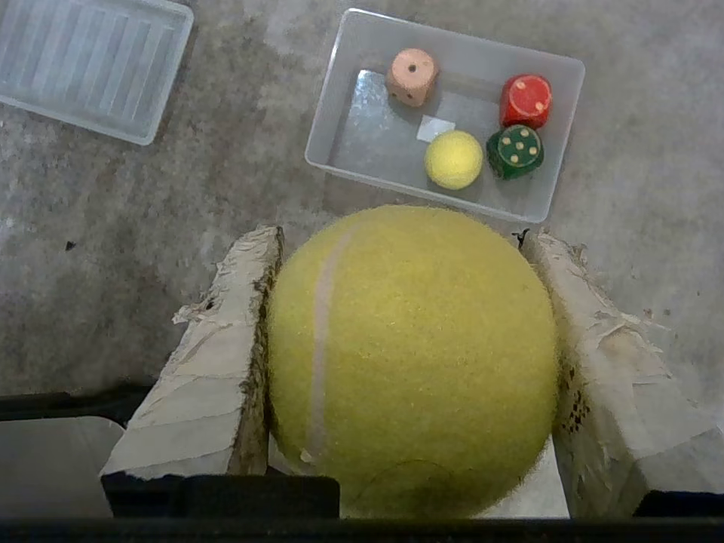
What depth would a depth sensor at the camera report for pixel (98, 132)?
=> 0.624 meters
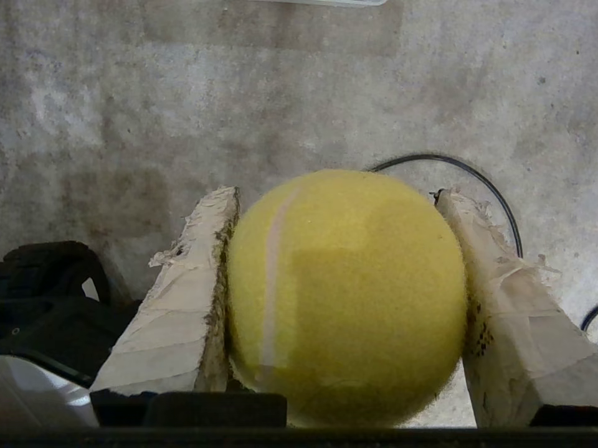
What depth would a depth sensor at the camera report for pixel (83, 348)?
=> 0.305 meters
